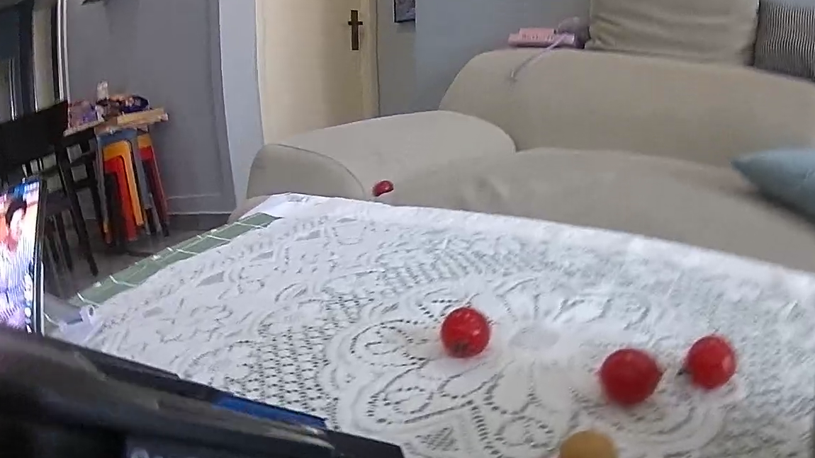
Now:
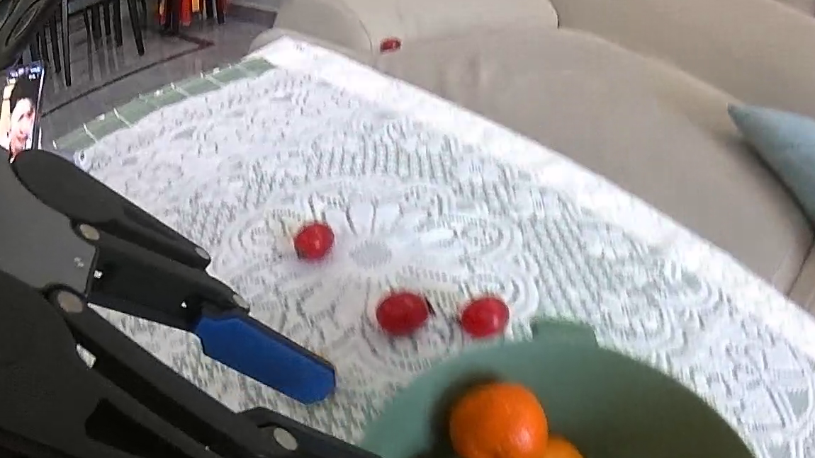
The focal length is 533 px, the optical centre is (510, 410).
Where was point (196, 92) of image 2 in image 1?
[202, 249]
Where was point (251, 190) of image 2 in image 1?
[334, 310]
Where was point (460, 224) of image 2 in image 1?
[600, 298]
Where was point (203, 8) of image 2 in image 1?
[145, 222]
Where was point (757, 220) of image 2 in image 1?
[812, 248]
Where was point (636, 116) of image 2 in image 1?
[659, 192]
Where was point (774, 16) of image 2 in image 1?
[712, 78]
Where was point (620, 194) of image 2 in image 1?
[705, 251]
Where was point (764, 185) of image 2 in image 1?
[794, 219]
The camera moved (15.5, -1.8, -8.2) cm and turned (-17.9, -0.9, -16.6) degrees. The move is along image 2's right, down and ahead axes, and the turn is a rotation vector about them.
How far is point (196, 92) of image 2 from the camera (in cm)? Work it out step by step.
In image 1: (202, 249)
Lens distortion: too large to triangulate
Depth ≈ 53.1 cm
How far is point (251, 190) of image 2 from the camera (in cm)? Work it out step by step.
In image 1: (334, 310)
Lens distortion: too large to triangulate
Depth ≈ 41.7 cm
